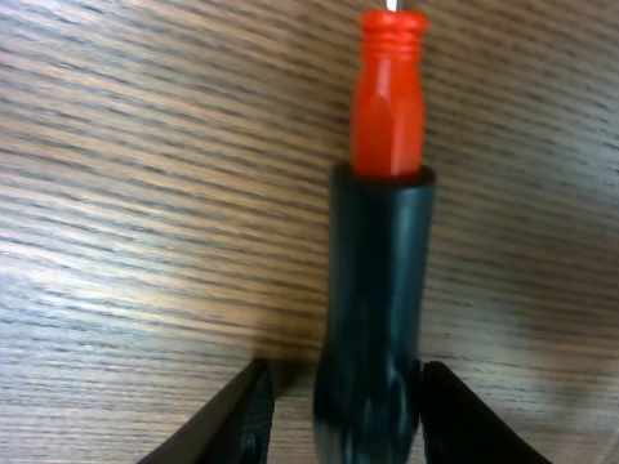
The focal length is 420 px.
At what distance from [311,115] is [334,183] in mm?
14

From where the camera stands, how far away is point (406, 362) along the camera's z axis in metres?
0.076

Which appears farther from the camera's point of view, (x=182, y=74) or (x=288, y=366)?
(x=288, y=366)

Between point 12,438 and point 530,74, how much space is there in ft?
0.442

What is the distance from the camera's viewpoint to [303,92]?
0.073 meters

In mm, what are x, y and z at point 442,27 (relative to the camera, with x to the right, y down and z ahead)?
(23, -35, 69)

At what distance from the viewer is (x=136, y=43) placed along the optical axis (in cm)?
6.9

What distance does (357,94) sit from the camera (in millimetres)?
66

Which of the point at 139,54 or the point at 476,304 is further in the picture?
the point at 476,304

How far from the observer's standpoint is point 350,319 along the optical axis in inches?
2.91

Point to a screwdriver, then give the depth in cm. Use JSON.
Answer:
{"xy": [381, 258], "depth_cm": 6.8}

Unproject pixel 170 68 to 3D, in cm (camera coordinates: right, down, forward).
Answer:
(-2.2, -2.7, 7.1)

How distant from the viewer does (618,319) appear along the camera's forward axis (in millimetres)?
98

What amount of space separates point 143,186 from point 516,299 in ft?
0.272

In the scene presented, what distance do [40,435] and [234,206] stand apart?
72 millimetres

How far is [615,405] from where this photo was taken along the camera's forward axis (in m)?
0.111

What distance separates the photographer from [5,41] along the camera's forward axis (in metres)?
0.068
